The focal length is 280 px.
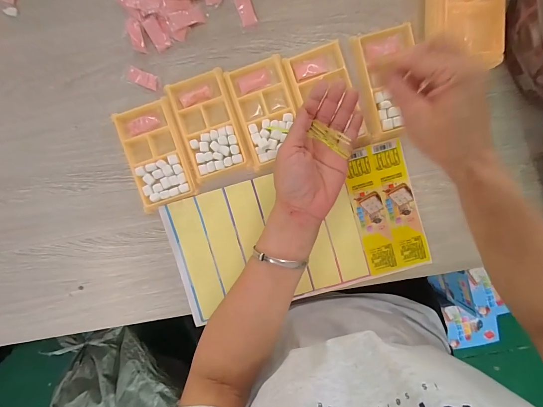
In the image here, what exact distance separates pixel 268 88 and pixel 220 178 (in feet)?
0.443

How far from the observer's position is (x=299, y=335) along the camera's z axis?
348 millimetres

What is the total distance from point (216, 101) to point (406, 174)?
0.893 ft

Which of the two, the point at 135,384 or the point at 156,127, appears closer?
the point at 156,127

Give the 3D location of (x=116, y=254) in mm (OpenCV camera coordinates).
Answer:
(-213, 70, 384)

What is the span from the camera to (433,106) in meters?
0.231

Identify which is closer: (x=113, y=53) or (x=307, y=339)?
(x=307, y=339)

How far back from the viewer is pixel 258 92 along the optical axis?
1.196 ft

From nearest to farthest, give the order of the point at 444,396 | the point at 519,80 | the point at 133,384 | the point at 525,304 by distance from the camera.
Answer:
the point at 444,396 < the point at 525,304 < the point at 519,80 < the point at 133,384

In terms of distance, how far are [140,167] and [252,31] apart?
0.235 meters

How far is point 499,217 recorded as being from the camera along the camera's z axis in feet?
0.838

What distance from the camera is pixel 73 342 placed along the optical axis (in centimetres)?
81.3

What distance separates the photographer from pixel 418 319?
404mm

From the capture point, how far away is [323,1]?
0.371 meters

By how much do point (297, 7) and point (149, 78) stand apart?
219 millimetres

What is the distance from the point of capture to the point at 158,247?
388mm

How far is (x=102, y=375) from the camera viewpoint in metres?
0.757

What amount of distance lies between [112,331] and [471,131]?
0.944m

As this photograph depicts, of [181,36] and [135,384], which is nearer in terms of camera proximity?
[181,36]

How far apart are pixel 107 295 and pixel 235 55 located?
0.375m

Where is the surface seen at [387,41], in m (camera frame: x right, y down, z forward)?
(0.150, -0.210, 0.361)

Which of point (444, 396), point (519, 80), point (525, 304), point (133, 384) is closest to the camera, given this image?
point (444, 396)

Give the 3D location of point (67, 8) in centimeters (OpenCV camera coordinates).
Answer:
(-27.9, -26.6, 38.2)
